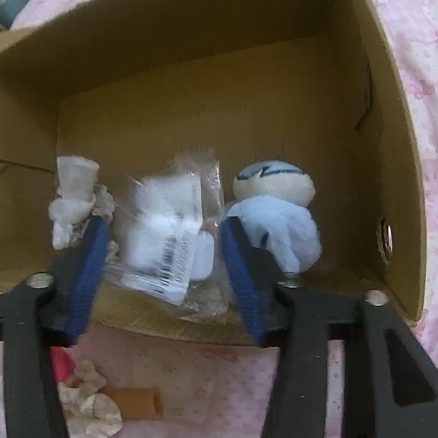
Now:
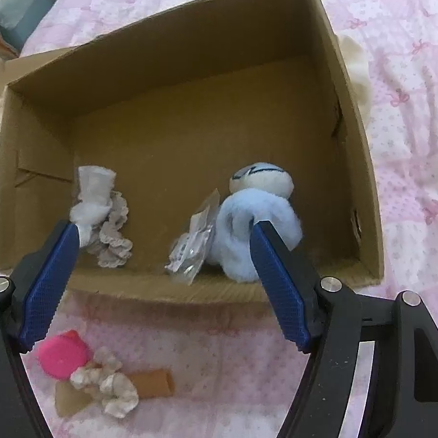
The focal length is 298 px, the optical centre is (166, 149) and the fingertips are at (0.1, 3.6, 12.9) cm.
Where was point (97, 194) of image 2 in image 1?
[77, 189]
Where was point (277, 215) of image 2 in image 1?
[296, 230]
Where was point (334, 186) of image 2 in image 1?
[356, 188]
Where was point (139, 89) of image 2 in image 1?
[130, 68]
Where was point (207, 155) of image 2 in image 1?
[207, 147]
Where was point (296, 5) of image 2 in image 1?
out of view
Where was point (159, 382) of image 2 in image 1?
[145, 403]
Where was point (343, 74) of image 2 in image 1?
[384, 46]
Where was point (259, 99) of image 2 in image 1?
[270, 83]
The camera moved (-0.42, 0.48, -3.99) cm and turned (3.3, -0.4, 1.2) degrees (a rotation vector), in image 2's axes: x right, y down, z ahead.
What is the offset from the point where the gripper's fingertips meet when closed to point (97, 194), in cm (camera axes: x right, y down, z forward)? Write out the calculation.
Same point in image 1: (77, 189)
Lens distortion: small
With the camera's turn undone = (77, 189) rotated by (-3.3, 0.4, -1.2) degrees = (79, 208)
Disparity in x = 79 - 97 = -18 px
Pixels from centre = 79 - 166 = -87 px
Depth = (focal length * move right - pixels from centre * move ahead) / disparity = (298 * (-0.42) - (-87) * (-3.99)) / (-18) = (-125.16 - 347.13) / (-18) = -472.29 / (-18) = 26.2 cm
Right of the camera ≈ -6.2 cm
Down from the camera ≈ 4.1 cm
Offset = (right, down, depth) - fingertips = (-6.2, 4.1, 26.2) - (0.1, 3.6, 12.9) = (-6.3, 0.5, 13.3) cm
Would closing now pinch that exact spot? no
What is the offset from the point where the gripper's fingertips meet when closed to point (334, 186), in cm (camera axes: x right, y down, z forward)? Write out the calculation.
Same point in image 1: (356, 188)
Lens distortion: too large to triangulate
Depth by eye ≈ 20.4 cm
Right of the camera ≈ 13.0 cm
Down from the camera ≈ 2.8 cm
Offset = (right, down, depth) - fingertips = (13.0, 2.8, 20.4) - (0.1, 3.6, 12.9) = (12.9, -0.8, 7.5) cm
Would closing now pinch that exact spot? no
